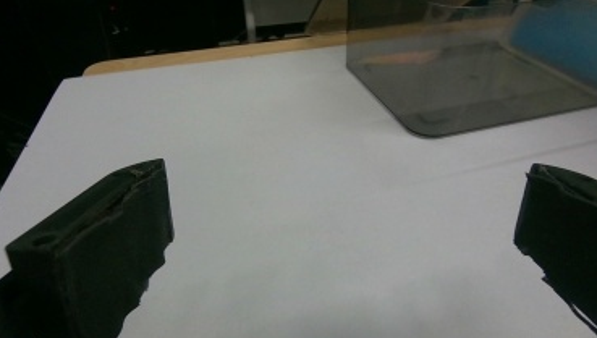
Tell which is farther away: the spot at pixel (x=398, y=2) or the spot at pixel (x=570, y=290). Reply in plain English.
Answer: The spot at pixel (x=398, y=2) is the more distant one.
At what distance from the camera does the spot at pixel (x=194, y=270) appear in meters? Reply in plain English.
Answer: The camera is 0.184 meters from the spot at pixel (x=194, y=270).
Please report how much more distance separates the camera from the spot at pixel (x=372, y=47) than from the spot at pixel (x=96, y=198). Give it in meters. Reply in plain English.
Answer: The spot at pixel (x=372, y=47) sits 0.232 meters further back.
